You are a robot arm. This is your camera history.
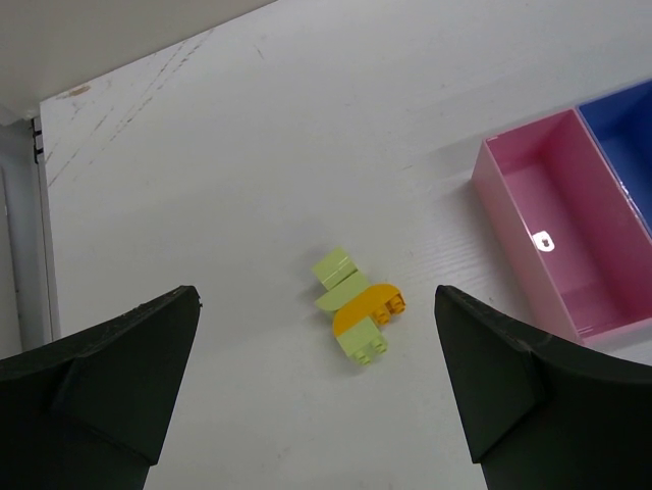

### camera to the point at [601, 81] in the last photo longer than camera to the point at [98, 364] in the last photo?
Yes.

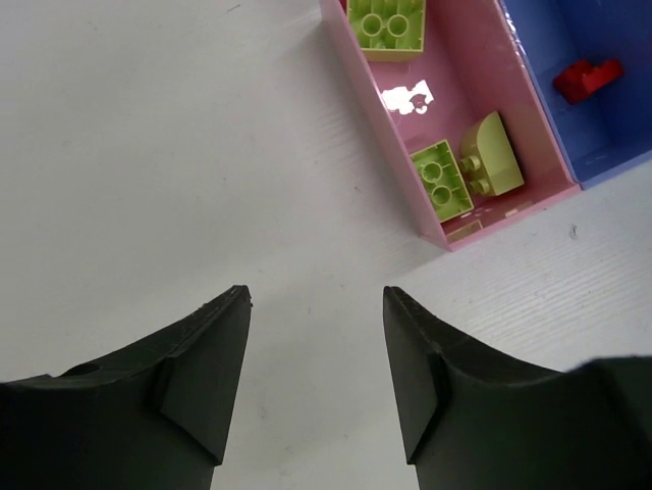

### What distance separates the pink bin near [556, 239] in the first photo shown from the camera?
It's roughly 0.347 metres from the lens.

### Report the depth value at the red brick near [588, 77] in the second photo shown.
The camera is 0.233 metres from the red brick near [588, 77] in the second photo shown.

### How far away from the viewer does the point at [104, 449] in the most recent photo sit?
The camera is 0.059 metres from the point at [104, 449] in the most recent photo.

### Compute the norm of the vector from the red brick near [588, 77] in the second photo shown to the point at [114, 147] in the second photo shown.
About 0.309 metres.

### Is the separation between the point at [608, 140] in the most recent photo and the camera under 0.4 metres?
Yes.

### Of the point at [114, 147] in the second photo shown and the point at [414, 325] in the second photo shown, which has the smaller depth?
Looks like the point at [414, 325] in the second photo shown.

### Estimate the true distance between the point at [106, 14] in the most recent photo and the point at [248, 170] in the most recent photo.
~0.142 metres

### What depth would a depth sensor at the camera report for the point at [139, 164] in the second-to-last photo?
0.458 metres.

